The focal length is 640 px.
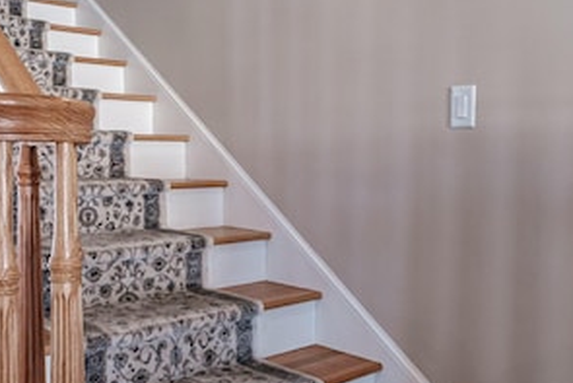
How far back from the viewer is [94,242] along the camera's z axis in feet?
6.72

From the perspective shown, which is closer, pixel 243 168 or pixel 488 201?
pixel 488 201

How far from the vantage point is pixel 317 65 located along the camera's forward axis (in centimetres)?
219

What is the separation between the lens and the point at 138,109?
9.25 feet

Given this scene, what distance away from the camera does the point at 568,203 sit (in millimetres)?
1612

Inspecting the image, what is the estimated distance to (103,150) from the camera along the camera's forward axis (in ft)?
8.10

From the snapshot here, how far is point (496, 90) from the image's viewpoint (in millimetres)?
1732

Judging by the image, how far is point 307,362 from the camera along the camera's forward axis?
2006 millimetres

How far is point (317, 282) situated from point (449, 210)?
57 centimetres

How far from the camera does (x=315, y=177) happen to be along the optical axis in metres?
2.21

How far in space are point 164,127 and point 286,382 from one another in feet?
4.59

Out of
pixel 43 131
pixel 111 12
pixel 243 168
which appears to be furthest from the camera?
pixel 111 12

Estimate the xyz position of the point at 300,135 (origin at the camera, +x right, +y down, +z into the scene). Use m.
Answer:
(0.04, -0.20, 2.26)

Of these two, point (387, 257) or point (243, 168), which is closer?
point (387, 257)

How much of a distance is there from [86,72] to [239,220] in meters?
1.09

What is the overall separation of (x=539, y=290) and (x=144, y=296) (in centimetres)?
115

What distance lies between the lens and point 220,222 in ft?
8.28

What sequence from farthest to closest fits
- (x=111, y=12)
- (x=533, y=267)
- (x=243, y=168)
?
1. (x=111, y=12)
2. (x=243, y=168)
3. (x=533, y=267)

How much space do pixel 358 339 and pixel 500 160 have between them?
2.42 ft

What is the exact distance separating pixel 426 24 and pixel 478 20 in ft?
0.55

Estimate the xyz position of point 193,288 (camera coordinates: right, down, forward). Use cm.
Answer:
(-32, 33, 218)

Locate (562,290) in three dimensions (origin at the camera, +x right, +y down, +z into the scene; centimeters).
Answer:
(67, 24, 163)
